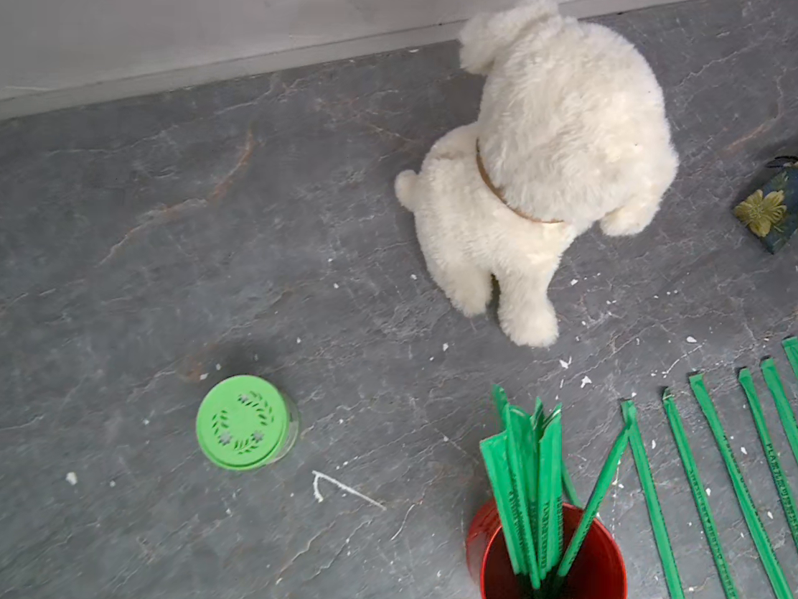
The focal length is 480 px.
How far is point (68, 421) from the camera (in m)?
0.409
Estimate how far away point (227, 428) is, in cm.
36.8
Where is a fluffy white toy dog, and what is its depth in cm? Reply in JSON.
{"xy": [562, 161], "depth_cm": 27.4}
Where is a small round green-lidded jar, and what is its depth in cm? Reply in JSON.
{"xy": [246, 415], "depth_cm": 37.1}
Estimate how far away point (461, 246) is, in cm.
38.1
